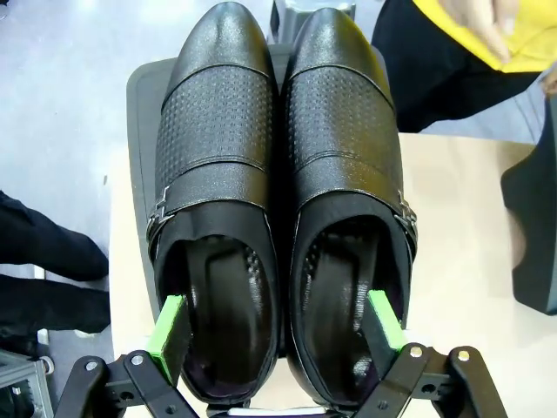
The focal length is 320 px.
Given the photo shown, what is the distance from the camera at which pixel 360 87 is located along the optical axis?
0.179m

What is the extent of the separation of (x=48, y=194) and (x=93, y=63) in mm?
723

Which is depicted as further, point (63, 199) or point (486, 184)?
point (63, 199)

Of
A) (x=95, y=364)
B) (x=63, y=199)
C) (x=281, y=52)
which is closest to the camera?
(x=95, y=364)

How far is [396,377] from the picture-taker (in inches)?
3.41

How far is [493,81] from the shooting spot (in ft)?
1.455

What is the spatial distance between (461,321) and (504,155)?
22.8 cm

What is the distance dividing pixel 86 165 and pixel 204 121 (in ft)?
4.454

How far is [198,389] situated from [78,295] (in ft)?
3.332

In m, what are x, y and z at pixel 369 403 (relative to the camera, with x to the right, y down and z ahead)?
(0.027, 0.055, 0.078)

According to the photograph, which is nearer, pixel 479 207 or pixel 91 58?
pixel 479 207

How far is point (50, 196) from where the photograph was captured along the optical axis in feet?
3.987

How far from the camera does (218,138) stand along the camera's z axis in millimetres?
164

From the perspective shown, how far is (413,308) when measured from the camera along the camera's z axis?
31.1 centimetres

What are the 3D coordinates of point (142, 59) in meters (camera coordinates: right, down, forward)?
(-0.666, -0.759, 1.329)

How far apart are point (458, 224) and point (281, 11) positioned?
1.055 metres

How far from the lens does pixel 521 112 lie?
1.211 meters

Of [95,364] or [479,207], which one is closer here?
[95,364]

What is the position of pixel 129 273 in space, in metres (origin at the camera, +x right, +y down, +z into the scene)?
(-0.161, 0.065, 0.314)

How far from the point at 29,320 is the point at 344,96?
0.948 m

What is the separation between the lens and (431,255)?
0.321 m

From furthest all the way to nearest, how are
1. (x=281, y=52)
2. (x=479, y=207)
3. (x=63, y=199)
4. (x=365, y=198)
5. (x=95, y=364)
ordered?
(x=63, y=199), (x=479, y=207), (x=281, y=52), (x=365, y=198), (x=95, y=364)

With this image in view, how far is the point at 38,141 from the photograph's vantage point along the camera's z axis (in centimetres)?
126.6
